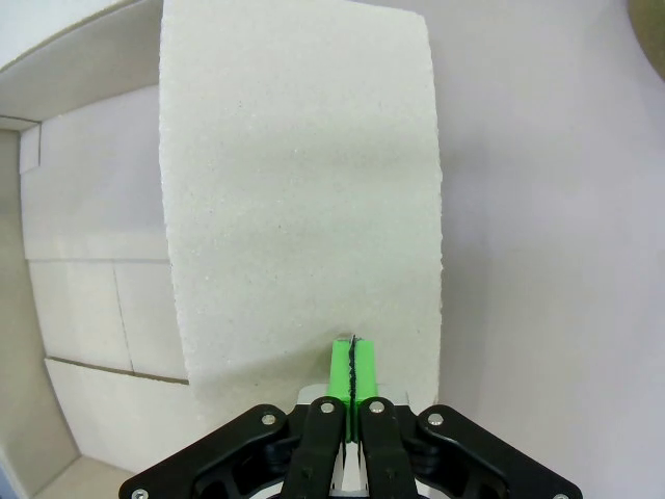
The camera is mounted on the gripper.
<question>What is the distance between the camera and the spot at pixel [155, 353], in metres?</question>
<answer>Somewhere near 0.262 metres.</answer>
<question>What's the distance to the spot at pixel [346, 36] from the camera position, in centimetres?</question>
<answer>It's about 12.6 centimetres away.</answer>
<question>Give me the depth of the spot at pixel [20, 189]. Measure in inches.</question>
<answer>10.2 inches, roughly.</answer>
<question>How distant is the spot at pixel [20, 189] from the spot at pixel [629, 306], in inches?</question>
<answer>20.1 inches</answer>
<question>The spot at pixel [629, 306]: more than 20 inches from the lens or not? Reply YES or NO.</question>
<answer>NO.</answer>
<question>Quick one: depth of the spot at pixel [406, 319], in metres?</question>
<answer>Close to 0.149 metres.</answer>
